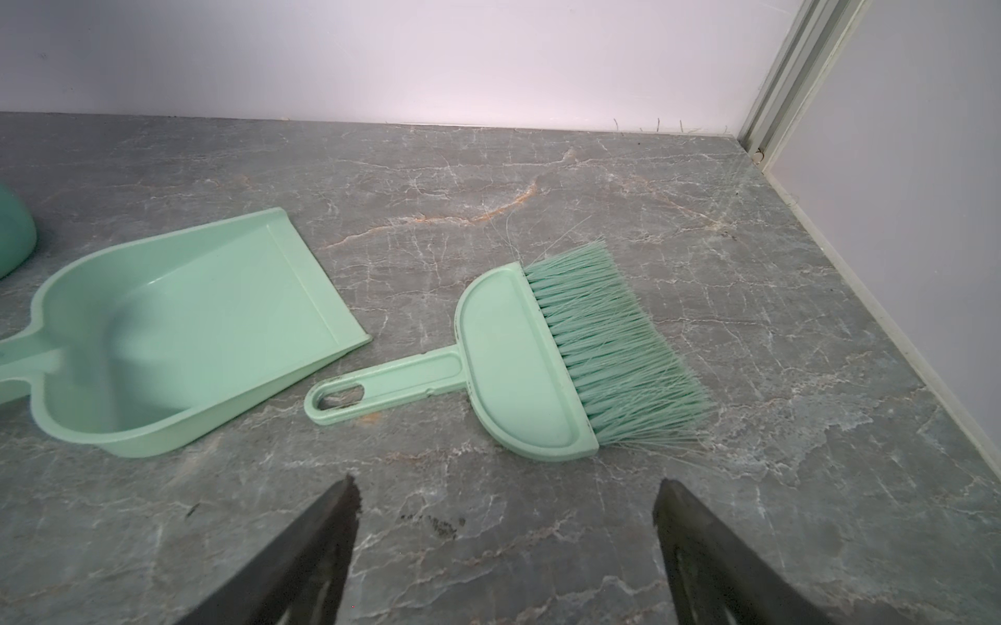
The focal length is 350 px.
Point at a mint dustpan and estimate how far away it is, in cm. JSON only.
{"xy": [185, 322], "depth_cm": 21.1}
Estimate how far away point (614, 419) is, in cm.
18.1
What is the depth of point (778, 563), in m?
0.145
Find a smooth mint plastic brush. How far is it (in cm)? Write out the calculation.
Pixel: (575, 378)
Edge pixels: (317, 422), (662, 336)
Span in pixels = √((662 − 317)² + (422 − 336)²) = 356 px
True span ≈ 19.6 cm
Depth = focal length × true span / span in pixels = 350 × 19.6 / 356 = 19.3 cm
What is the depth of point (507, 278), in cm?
23.3
